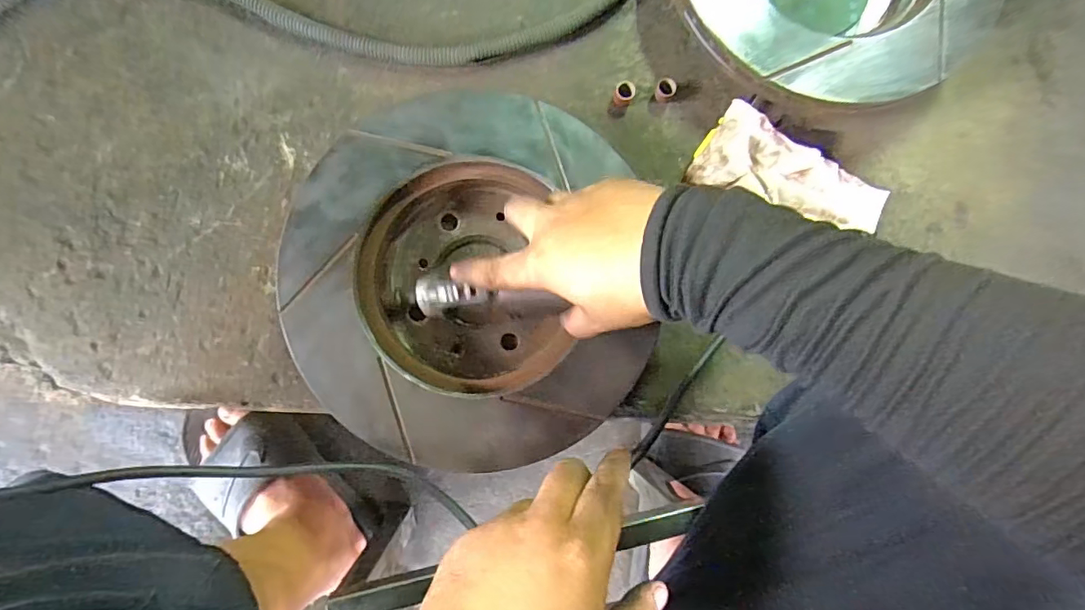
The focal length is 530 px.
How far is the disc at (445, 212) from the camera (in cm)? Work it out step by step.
Edges: (281, 329), (658, 329)
True size ≈ 26.0 cm
Apparent size = 658 − 281 = 377 px
Distance from the camera = focal length × true size / apparent size = 530 × 26.0 / 377 = 36.6 cm
